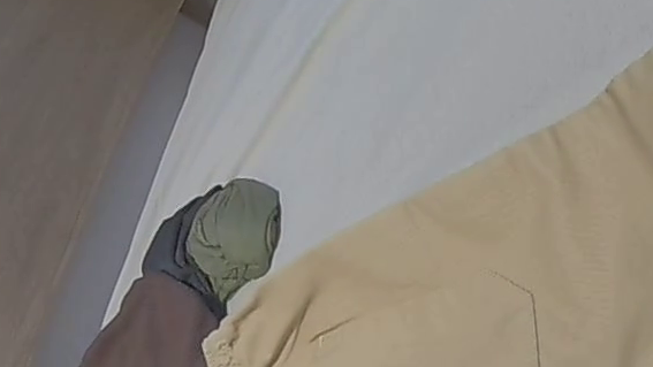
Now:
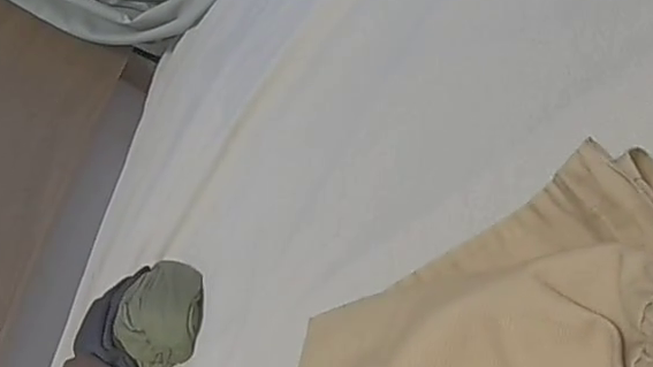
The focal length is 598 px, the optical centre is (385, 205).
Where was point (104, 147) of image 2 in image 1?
[164, 79]
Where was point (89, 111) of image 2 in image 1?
[149, 42]
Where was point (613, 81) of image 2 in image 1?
out of view
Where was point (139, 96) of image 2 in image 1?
[200, 28]
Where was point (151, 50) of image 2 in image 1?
out of view
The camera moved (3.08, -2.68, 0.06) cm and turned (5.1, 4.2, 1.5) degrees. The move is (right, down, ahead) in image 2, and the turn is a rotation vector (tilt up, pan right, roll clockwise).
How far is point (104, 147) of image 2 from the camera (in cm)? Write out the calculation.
Match in image 1: (164, 79)
Lens distortion: too large to triangulate
Depth by eye ≈ 121.3 cm
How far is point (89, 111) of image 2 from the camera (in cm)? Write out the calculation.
Match in image 1: (149, 42)
Lens distortion: too large to triangulate
Depth by eye ≈ 121.9 cm
